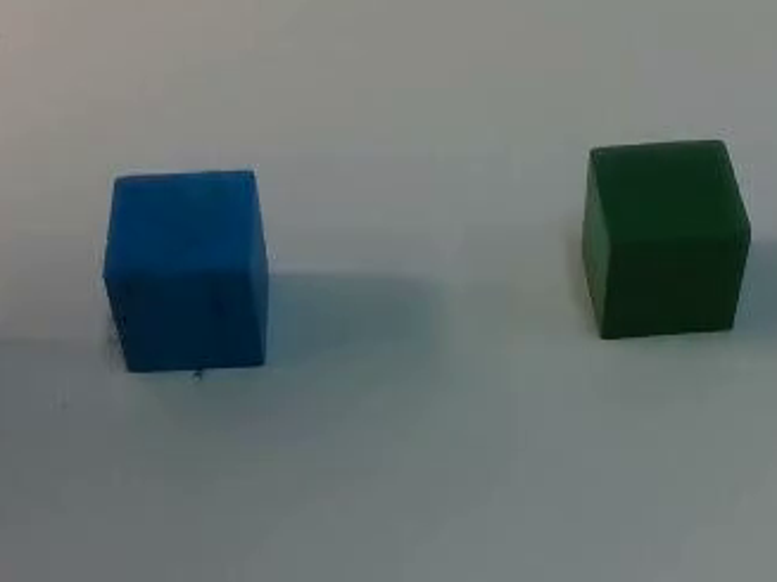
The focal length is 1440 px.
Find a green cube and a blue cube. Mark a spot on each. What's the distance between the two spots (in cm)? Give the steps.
Green cube: pixel (664, 212), depth ≈ 49.6 cm
Blue cube: pixel (184, 260), depth ≈ 48.2 cm
Gap across the image ≈ 16.3 cm
Depth gap = 49.6 − 48.2 = 1.4 cm
Total distance = √(gap across the image² + depth gap²) = √(16.3² + 1.4²) = 16.4 cm
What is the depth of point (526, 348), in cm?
52.1
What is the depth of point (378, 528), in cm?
47.1
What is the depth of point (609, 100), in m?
0.612
